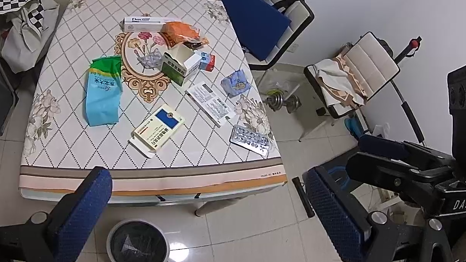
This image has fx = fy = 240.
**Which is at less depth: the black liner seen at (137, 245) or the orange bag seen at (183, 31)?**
The orange bag.

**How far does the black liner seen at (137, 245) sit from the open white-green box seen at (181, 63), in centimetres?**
90.3 centimetres.

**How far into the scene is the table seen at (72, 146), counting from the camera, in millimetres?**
493 millimetres.

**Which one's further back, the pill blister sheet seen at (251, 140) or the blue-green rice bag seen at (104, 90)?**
The pill blister sheet.

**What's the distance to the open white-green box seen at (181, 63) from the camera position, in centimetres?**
64.9 centimetres.

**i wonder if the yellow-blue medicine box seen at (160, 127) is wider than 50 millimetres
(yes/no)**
Yes.

